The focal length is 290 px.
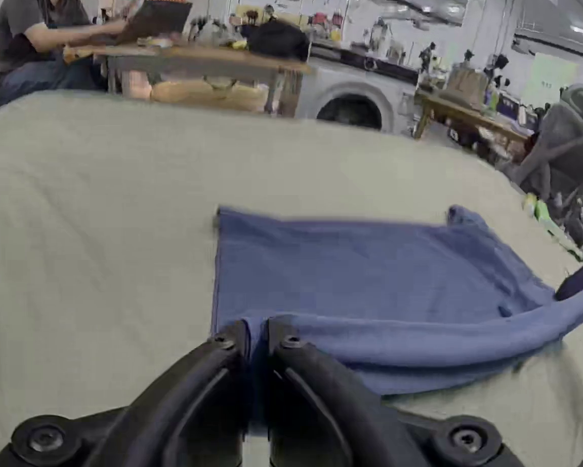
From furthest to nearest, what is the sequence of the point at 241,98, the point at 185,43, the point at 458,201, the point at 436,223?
the point at 241,98 > the point at 185,43 > the point at 458,201 > the point at 436,223

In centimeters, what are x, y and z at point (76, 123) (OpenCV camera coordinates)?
(-53.6, -26.4, 54.5)

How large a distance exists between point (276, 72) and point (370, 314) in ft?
3.582

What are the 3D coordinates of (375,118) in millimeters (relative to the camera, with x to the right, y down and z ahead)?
(442, -570, 1363)

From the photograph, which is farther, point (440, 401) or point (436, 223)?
point (436, 223)

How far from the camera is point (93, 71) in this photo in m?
0.917

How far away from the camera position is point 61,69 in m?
0.746

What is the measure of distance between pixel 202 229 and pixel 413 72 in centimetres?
133.7

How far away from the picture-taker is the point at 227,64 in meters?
0.918

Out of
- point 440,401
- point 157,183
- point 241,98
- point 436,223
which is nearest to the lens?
point 440,401

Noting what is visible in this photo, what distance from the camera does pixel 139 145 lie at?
1.761 feet

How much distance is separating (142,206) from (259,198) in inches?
7.70

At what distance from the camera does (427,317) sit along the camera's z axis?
0.365 m

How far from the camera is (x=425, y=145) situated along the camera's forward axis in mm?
1082

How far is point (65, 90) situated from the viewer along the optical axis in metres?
0.736

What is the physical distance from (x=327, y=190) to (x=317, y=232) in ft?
0.521

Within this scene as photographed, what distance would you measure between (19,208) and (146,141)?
12.70 inches

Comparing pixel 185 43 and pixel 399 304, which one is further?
pixel 185 43

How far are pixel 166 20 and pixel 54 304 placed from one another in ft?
4.301

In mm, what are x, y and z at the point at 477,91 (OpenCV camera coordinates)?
(1066, -729, 1266)

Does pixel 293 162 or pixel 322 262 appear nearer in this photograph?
pixel 322 262

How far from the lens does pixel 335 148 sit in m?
0.782

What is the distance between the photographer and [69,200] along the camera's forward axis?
34.9cm
